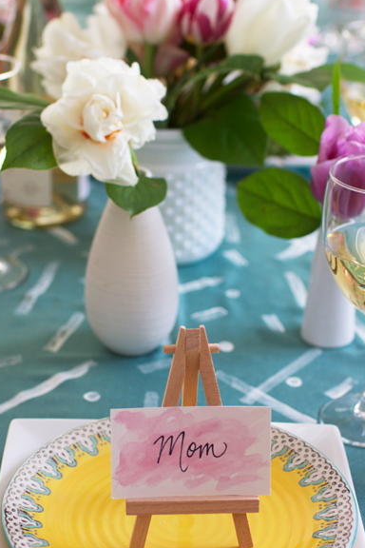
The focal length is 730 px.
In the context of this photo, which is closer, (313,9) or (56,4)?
(313,9)

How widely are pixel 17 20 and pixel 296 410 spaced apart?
71 cm

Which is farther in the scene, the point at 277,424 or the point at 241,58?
the point at 241,58

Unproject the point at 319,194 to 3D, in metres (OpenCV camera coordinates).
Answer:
(0.13, -0.07, 0.67)

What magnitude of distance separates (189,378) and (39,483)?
0.45 feet

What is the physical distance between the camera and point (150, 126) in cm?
62

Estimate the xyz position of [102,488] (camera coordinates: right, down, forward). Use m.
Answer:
(-0.06, 0.16, 0.53)

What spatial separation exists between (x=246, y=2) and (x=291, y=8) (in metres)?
0.05

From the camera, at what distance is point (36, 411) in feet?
2.23

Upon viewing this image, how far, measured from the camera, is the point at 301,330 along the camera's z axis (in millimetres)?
801

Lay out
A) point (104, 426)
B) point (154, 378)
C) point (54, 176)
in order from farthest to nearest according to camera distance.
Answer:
point (54, 176) → point (154, 378) → point (104, 426)

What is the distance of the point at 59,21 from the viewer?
782mm

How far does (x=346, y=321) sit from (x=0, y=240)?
0.48 meters

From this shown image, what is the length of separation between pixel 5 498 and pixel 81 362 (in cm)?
27

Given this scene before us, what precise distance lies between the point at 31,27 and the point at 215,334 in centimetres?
55

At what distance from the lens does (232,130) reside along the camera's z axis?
2.57ft

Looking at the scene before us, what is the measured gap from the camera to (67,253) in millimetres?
957

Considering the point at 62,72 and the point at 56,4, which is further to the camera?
the point at 56,4

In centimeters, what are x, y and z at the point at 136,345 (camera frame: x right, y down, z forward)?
(-5, 7, 74)

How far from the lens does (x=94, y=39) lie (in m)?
0.77

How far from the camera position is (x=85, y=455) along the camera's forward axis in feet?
1.81

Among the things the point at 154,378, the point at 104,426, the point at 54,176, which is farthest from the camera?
the point at 54,176

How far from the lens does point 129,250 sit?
0.71 m
